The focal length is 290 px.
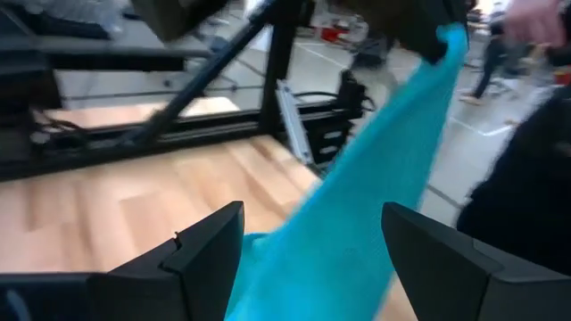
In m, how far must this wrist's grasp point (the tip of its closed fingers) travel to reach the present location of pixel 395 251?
0.031

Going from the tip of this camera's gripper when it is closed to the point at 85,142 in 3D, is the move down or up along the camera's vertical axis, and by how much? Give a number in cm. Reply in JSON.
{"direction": "up", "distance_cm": 4.7}

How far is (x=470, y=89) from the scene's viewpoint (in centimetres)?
381.9

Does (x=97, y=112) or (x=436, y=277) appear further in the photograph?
(x=97, y=112)

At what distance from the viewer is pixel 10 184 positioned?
33.2 centimetres

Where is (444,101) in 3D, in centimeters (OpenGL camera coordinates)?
(7.1, 2.8, -12.9)

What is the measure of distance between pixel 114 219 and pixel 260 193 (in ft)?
0.587

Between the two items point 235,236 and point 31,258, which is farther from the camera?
point 31,258

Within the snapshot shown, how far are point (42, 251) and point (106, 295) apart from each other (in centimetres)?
32.3

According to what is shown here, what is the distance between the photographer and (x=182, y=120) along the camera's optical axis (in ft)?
1.585

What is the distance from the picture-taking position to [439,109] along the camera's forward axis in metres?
0.130

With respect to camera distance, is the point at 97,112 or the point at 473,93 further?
the point at 473,93

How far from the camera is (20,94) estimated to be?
0.304 meters

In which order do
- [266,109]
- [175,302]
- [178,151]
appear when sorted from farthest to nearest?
[266,109]
[178,151]
[175,302]

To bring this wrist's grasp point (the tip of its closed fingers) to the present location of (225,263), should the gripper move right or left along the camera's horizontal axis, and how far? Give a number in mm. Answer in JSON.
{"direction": "left", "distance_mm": 28}

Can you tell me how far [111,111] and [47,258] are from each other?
30.3cm

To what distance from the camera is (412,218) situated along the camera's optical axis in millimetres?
89

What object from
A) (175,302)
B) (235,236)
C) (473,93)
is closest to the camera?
(175,302)

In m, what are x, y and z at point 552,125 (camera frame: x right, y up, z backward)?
(0.532, 0.077, -0.574)

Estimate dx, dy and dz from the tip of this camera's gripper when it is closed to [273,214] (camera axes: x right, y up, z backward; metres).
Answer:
(-0.029, -0.047, -0.264)

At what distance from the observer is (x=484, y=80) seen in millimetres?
3693

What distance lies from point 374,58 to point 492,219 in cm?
51.6

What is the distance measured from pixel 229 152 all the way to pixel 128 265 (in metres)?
0.418

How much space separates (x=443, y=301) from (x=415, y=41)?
0.344 ft

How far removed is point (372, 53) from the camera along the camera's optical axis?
57.5 cm

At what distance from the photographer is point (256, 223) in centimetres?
35.6

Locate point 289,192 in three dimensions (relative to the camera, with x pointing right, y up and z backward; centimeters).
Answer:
(0.2, -4.2, -41.9)
